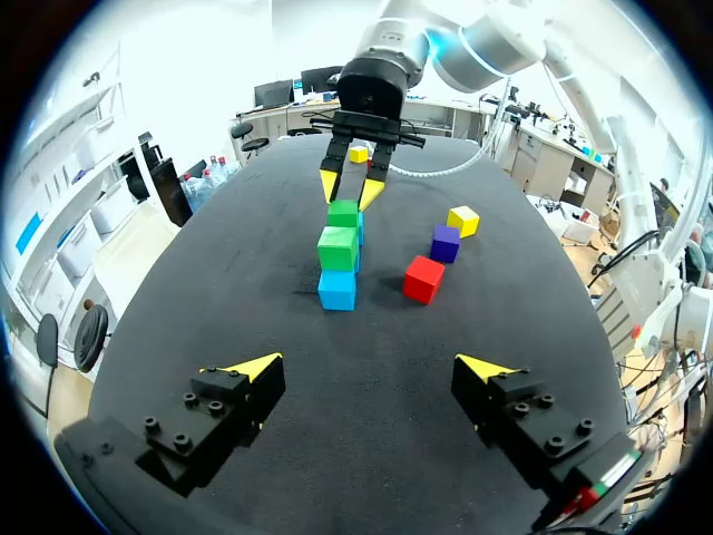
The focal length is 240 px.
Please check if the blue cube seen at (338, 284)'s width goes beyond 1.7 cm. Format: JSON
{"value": true}

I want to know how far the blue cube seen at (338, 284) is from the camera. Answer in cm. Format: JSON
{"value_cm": 20.5}

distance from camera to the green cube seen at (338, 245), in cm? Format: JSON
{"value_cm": 19.7}

